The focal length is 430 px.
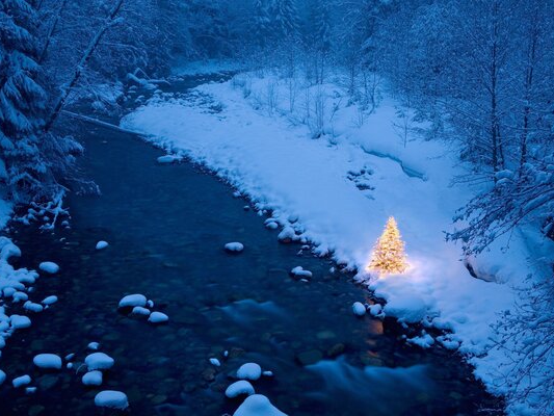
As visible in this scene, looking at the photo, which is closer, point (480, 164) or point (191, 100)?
point (480, 164)

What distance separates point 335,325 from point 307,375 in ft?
5.10

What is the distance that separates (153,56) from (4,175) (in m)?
24.3

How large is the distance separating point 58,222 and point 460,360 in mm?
10283

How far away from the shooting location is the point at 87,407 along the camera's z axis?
601cm

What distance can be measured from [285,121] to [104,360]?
51.7 ft

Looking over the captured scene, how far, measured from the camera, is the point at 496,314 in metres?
7.97

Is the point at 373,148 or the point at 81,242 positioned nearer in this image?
the point at 81,242

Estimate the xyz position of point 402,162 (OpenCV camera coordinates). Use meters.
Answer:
(4.36, -1.57, 15.02)

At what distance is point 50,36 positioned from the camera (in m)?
12.2

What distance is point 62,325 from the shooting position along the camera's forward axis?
25.3 ft

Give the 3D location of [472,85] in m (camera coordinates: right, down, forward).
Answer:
(5.22, -3.26, 11.60)

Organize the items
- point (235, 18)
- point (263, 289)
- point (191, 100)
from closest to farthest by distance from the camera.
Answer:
1. point (263, 289)
2. point (191, 100)
3. point (235, 18)

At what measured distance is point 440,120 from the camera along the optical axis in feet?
48.4

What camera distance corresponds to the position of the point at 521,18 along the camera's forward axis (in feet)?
33.6

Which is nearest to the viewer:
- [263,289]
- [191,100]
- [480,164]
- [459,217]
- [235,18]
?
[459,217]

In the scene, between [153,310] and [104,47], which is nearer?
[153,310]

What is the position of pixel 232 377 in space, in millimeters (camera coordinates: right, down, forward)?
(-704, 2658, 6795)

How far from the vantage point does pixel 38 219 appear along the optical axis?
38.2 feet

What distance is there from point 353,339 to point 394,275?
89.3 inches

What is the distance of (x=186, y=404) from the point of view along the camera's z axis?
246 inches

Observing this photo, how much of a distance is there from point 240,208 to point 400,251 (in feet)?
18.4

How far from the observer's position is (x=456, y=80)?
12239 millimetres
